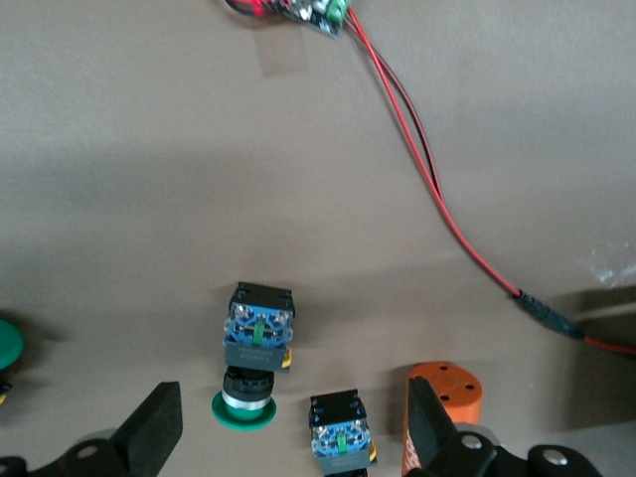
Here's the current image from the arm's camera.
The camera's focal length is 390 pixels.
The camera sees the green button at pixel column 255, row 349 at a depth of 20.8 cm.
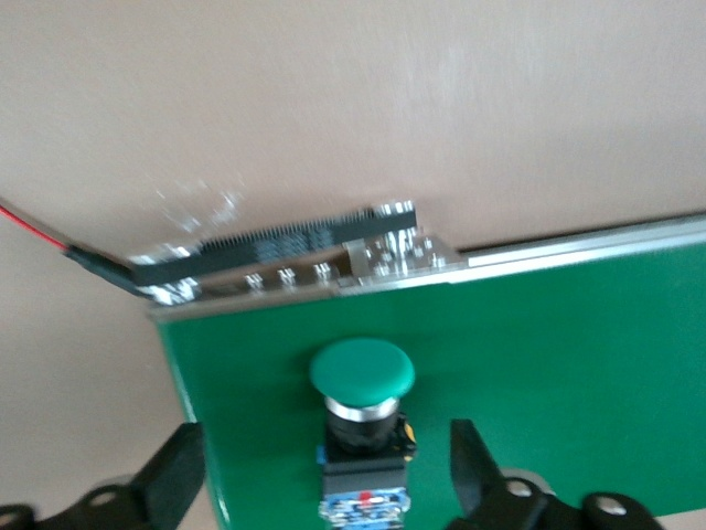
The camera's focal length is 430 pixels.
The camera sees the green-capped button at pixel column 362, row 372 at a depth of 17.5 cm.
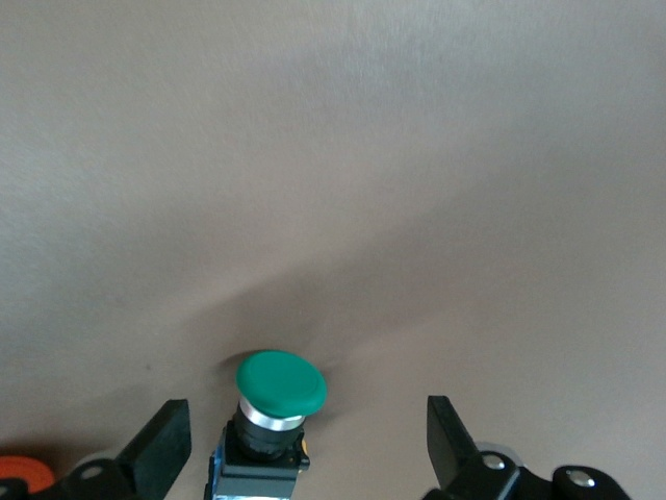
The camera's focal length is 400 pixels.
The camera sees the green-capped button at pixel column 278, row 385 at a depth of 16.5 cm.
